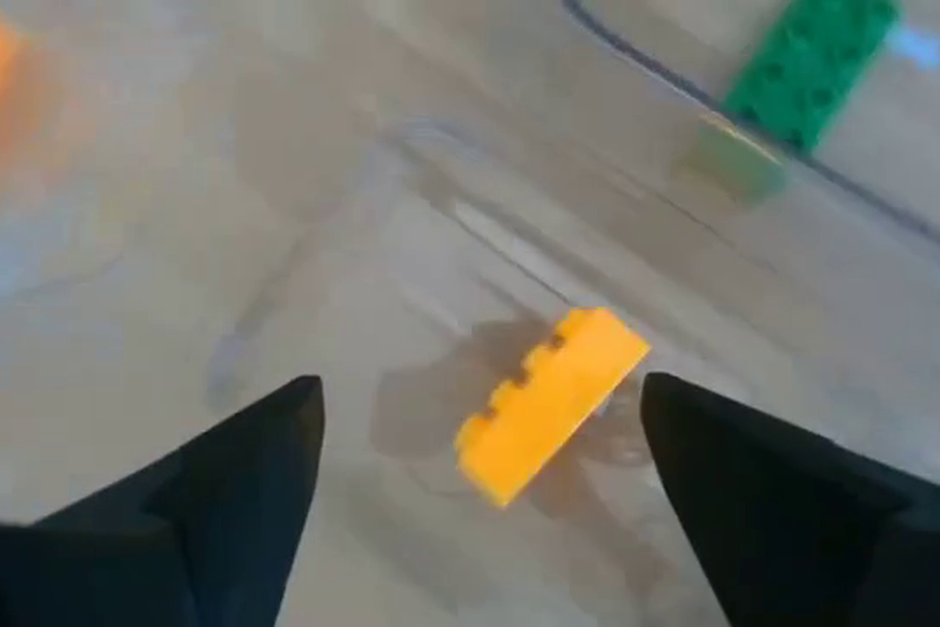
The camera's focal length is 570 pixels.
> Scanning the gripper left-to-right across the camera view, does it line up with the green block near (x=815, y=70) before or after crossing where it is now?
after
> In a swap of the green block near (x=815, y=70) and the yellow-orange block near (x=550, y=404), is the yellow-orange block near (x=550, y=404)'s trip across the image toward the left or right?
right
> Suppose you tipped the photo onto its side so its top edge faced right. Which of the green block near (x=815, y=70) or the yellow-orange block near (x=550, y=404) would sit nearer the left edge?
the yellow-orange block
